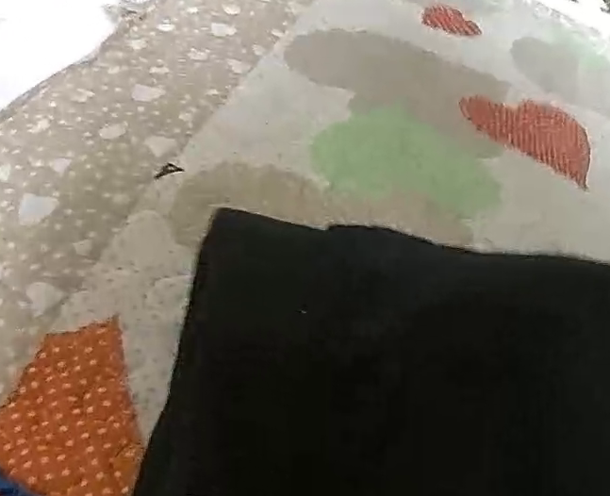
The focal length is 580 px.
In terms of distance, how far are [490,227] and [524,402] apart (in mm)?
114

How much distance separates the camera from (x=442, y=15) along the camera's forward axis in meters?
0.414

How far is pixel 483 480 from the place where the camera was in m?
0.146

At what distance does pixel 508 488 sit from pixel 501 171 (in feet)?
0.635

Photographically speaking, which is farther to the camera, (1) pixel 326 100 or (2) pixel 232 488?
(1) pixel 326 100

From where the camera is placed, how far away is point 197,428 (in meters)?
0.150

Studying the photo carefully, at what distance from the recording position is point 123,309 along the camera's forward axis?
0.640 feet

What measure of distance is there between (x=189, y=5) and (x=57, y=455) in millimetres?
309

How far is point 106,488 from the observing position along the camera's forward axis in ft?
0.485

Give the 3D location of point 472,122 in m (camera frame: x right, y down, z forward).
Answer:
(0.096, -0.077, 0.331)

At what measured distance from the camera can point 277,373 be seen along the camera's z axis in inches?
6.44

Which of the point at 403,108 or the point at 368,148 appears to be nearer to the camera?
the point at 368,148

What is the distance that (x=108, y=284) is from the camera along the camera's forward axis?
0.661 ft

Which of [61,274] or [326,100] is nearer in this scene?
[61,274]

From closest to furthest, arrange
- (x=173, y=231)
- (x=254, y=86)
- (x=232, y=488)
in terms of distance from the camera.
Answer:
(x=232, y=488), (x=173, y=231), (x=254, y=86)

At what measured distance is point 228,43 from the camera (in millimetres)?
342

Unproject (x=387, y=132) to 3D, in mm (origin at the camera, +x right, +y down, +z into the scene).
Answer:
(41, -61, 301)

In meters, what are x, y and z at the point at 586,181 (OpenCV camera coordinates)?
(0.163, -0.044, 0.313)

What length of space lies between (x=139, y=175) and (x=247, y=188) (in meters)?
0.047

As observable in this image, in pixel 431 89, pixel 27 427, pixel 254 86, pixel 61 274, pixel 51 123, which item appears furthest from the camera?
pixel 431 89

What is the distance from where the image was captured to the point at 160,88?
0.293 metres

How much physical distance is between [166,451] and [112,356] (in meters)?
0.043

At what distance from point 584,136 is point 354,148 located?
6.96 inches
